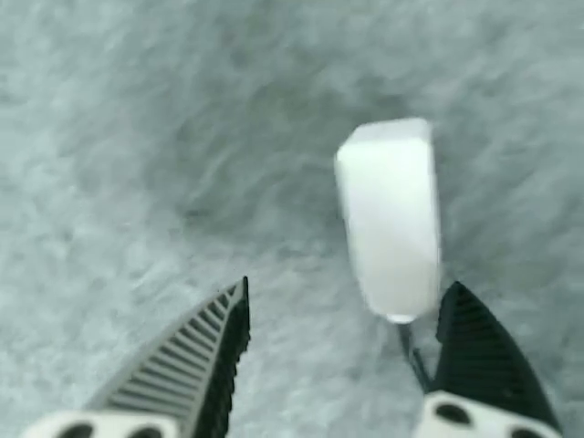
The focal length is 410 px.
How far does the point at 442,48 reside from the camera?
0.391 feet

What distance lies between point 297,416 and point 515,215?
105 millimetres

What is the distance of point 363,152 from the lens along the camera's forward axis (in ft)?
0.339

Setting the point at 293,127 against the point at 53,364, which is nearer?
the point at 293,127

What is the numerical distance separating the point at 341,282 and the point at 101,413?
8.5 centimetres

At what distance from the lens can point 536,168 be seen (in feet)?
0.401

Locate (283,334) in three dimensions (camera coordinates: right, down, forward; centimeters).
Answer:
(-0.2, 4.1, 14.9)

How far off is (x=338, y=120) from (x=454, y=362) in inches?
3.01

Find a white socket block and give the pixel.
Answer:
(388, 219)

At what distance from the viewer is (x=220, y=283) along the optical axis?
0.489ft

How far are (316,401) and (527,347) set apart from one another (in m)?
0.075

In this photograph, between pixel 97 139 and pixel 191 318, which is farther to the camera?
pixel 97 139

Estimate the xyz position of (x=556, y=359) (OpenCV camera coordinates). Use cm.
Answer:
(8.7, 4.5, 13.4)

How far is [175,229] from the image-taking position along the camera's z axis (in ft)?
0.483

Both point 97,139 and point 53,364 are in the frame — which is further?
point 53,364

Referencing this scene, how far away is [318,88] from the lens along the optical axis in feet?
0.419

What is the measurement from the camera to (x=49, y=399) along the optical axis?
6.96 inches

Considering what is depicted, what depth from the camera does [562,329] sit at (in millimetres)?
131
